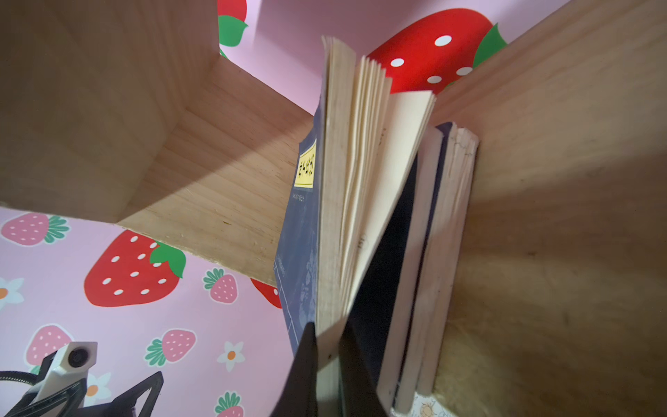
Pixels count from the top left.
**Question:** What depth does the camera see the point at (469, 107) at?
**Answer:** 161 mm, roughly.

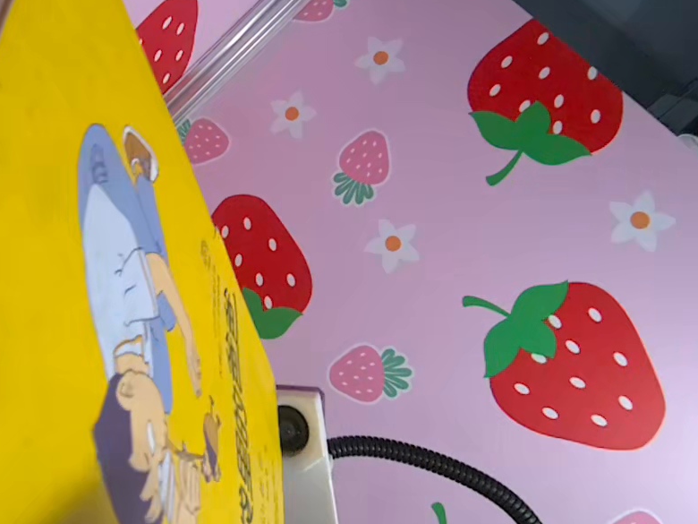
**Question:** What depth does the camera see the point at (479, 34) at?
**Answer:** 839 mm, roughly.

